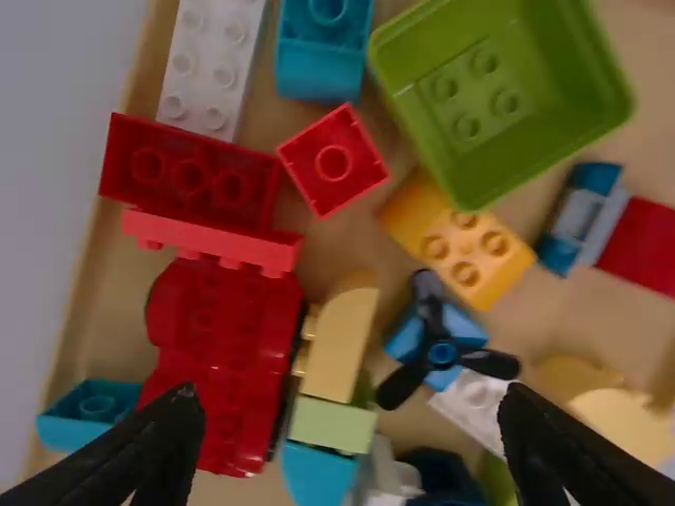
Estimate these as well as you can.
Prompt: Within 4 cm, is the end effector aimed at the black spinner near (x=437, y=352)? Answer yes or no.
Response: No.

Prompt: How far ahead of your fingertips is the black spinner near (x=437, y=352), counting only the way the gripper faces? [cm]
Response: Approximately 6.5 cm.

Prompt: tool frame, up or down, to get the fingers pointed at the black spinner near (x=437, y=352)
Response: Down.

